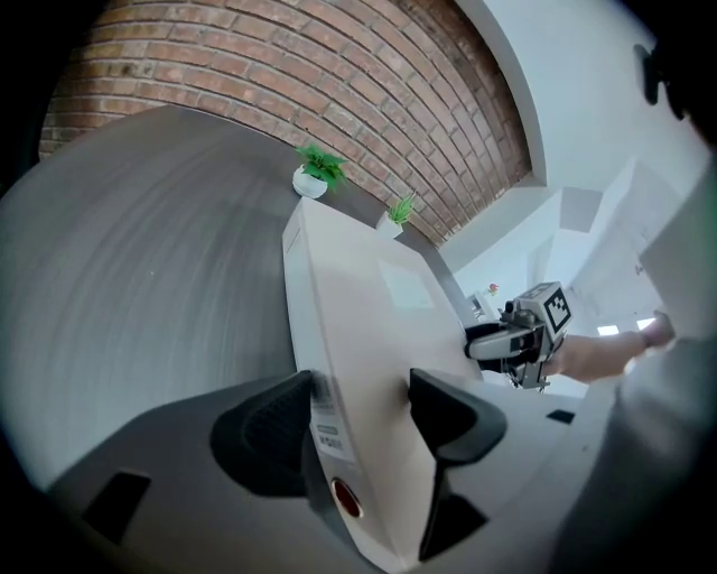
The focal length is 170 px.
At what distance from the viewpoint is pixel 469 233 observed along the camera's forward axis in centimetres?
79.2

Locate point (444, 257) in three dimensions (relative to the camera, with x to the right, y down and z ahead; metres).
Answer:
(0.481, -0.171, 0.890)

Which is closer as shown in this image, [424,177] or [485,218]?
[424,177]

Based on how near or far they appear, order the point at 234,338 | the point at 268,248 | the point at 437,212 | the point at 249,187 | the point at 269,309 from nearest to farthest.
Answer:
1. the point at 234,338
2. the point at 269,309
3. the point at 268,248
4. the point at 249,187
5. the point at 437,212

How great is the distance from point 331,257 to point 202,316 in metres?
0.11

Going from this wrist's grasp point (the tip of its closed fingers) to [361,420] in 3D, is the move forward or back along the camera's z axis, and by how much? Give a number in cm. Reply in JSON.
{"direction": "back", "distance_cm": 3.8}

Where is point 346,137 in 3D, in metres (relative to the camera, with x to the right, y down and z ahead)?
(-0.039, -0.467, 0.422)

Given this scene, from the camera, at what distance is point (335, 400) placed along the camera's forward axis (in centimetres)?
7.3

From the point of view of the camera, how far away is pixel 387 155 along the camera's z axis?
0.49 metres

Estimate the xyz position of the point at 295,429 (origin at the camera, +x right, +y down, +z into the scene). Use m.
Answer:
(-0.031, 0.068, 0.064)

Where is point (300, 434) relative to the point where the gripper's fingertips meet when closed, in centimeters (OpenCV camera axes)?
(-3.8, 2.2, -4.2)

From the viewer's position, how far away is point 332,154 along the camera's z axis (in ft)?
1.50

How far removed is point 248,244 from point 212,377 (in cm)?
13.1

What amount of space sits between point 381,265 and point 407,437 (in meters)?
0.13

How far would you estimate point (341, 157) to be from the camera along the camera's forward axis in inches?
18.58

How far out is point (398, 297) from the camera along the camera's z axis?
0.445 ft

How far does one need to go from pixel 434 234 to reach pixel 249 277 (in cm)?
91.3

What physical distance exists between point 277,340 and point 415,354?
0.362 feet

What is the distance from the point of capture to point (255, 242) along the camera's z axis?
0.546ft

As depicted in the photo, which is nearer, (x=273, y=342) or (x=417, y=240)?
(x=273, y=342)

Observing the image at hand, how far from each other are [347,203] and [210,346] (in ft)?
1.31

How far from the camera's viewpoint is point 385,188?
1.955 feet

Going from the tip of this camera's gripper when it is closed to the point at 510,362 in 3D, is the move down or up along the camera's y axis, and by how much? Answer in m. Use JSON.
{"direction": "down", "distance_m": 0.060}

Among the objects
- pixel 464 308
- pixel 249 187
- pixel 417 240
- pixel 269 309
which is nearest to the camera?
pixel 269 309

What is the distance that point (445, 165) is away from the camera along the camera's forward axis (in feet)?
1.76

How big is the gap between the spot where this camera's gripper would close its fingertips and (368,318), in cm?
3.3

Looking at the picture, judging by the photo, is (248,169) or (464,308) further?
(464,308)
